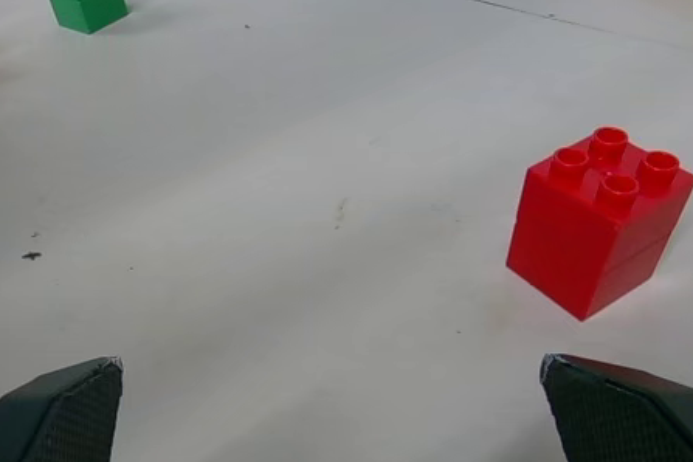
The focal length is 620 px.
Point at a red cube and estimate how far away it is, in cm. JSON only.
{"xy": [603, 202], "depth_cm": 15.4}
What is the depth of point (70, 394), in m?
0.078
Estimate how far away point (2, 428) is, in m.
0.070
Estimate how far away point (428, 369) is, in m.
0.159
